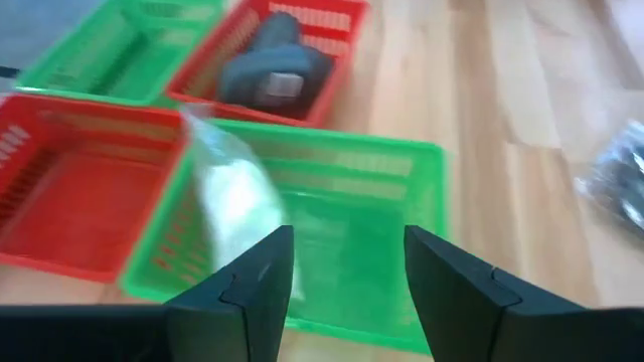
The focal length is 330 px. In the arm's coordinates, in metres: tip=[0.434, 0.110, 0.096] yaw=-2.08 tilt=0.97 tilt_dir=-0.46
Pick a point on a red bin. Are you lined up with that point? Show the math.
Red bin: at (346, 20)
Where the gripper would land if lowered straight down: (353, 316)
Error right in the picture ≈ 0.006 m, ignoring height (the point only appears left of the landing spot because of the viewpoint)
Error up in the picture ≈ 0.239 m
Picture right, in the arm's axes = (cos(yaw), sin(yaw)) = (cos(-2.08), sin(-2.08)) = (-0.487, -0.873)
Picture up, in the arm's axes = (-sin(yaw), cos(yaw)) = (0.873, -0.487)
Move = error right × picture right + error up × picture up = 0.006 × (-0.487, -0.873) + 0.239 × (0.873, -0.487) = (0.206, -0.122) m
Target = tip + move = (0.434, 0.110) + (0.206, -0.122) = (0.640, -0.012) m
Length of the move = √(0.206² + (-0.122)²) = 0.239 m
Lined up (within 0.02 m)? 0.239 ≥ 0.02, so no
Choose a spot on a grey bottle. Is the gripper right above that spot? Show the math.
Grey bottle: at (274, 69)
Where the gripper would land if lowered straight down: (353, 316)
Error right in the picture ≈ -0.047 m
Error up in the picture ≈ 0.146 m
Picture right, in the arm's axes = (cos(yaw), sin(yaw)) = (cos(-2.08), sin(-2.08)) = (-0.487, -0.873)
Picture up, in the arm's axes = (-sin(yaw), cos(yaw)) = (0.873, -0.487)
Move = error right × picture right + error up × picture up = -0.047 × (-0.487, -0.873) + 0.146 × (0.873, -0.487) = (0.150, -0.030) m
Target = tip + move = (0.434, 0.110) + (0.150, -0.030) = (0.584, 0.080) m
Length of the move = √(0.150² + (-0.030)²) = 0.153 m
Lined up (within 0.02 m)? 0.153 ≥ 0.02, so no
